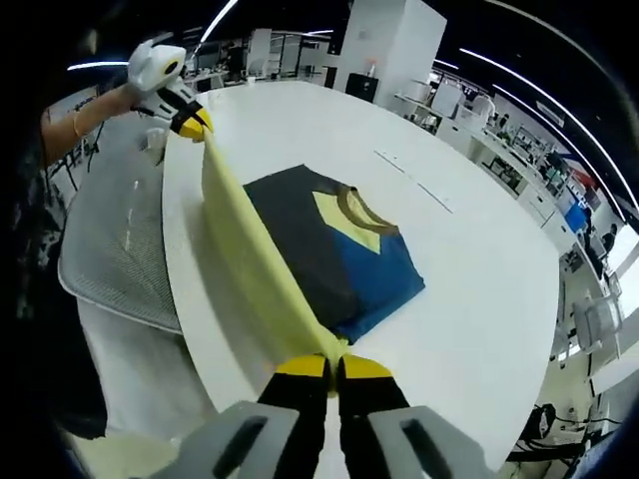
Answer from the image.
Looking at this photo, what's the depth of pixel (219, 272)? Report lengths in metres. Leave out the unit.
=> 0.258
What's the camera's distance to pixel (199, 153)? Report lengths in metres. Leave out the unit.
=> 0.437
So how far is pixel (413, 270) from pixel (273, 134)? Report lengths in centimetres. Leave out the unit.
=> 54.9
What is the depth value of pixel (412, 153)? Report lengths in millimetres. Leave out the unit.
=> 632
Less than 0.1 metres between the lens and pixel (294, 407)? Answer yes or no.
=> yes
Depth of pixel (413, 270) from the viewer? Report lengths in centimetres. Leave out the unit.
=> 31.1
